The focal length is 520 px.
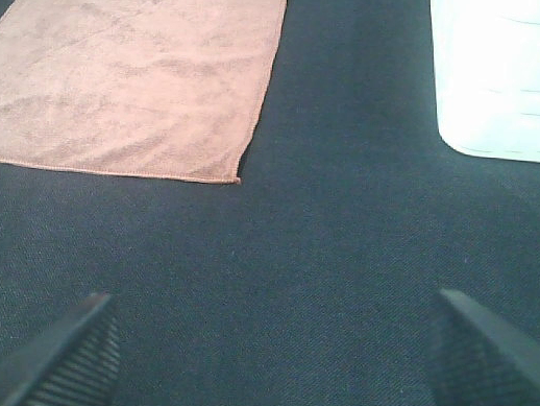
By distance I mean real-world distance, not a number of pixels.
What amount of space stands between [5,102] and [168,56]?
16.9cm

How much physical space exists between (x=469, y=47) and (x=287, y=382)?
0.286 meters

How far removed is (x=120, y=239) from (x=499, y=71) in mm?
323

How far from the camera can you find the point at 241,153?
1.572 ft

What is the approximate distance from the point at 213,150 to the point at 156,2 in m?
0.256

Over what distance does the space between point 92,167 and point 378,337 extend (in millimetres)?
288

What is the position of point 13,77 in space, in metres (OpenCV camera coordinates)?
(-0.268, -0.131, 0.548)

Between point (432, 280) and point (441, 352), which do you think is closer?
point (441, 352)

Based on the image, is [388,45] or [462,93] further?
[388,45]

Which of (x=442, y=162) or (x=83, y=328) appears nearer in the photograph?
(x=83, y=328)

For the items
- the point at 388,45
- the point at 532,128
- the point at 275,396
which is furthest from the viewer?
the point at 388,45

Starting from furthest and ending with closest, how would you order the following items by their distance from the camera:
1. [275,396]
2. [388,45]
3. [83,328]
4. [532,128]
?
[388,45], [532,128], [275,396], [83,328]

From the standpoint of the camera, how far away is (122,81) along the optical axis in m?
0.542

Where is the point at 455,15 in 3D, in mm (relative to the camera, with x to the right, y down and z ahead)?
(157, -160, 445)

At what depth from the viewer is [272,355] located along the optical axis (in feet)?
1.199

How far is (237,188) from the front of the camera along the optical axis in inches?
17.92

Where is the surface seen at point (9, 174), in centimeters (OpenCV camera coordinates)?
(-23.2, -2.5, 46.8)

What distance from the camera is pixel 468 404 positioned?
101mm

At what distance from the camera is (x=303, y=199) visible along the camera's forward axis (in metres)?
0.446

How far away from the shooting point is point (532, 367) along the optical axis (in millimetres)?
84

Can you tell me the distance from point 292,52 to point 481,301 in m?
0.324

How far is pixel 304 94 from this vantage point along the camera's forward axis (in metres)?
0.527

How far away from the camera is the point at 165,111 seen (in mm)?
516
